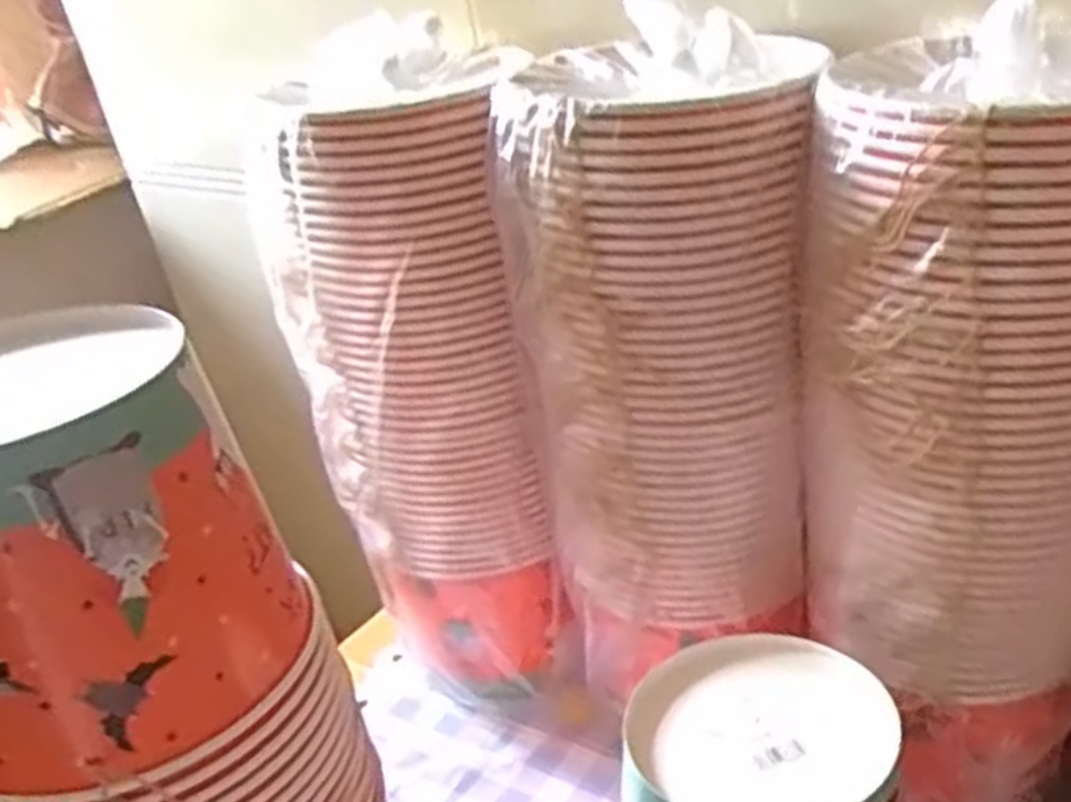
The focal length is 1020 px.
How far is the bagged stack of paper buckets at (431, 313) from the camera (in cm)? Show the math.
Edges: (379, 14), (431, 673)
Real size ≈ 42.4 cm
Size in pixels = √((431 − 379)² + (673 − 14)²) = 661 px
Distance = focal length × real size ÷ size in pixels = 1020 × 42.4 ÷ 661 = 65.4 cm
